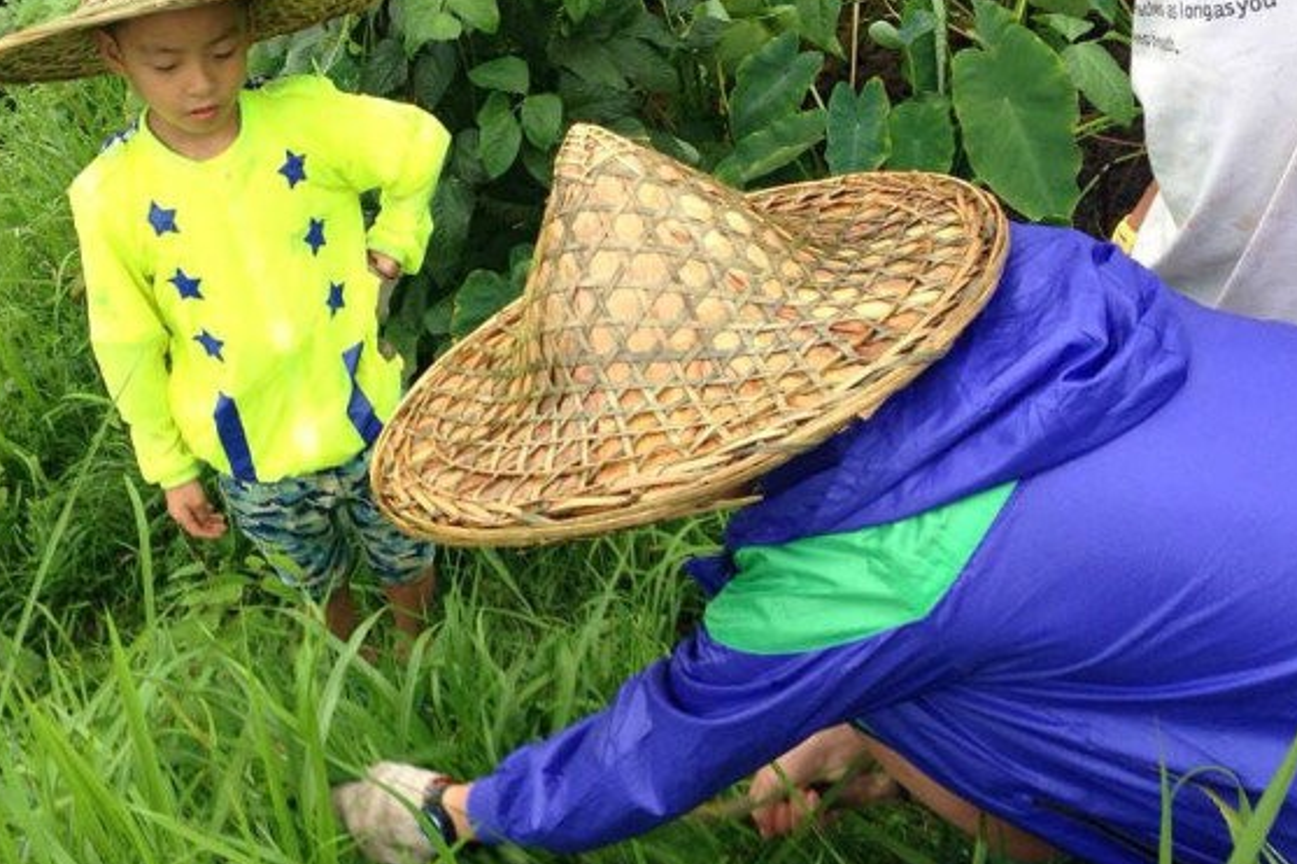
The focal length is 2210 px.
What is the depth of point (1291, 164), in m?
1.733
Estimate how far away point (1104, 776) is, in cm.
166.1
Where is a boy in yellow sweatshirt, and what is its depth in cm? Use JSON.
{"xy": [243, 238], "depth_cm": 221.6}
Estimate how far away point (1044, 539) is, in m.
1.544
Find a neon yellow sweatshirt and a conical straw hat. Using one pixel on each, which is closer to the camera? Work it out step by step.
Neon yellow sweatshirt: pixel (254, 280), depth ≈ 222.7 cm
Conical straw hat: pixel (683, 345), depth ≈ 154.8 cm
Compare the depths: 154.8 < 222.7
Closer to the camera: conical straw hat
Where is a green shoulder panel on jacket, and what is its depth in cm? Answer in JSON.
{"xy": [848, 578], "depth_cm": 156.4}
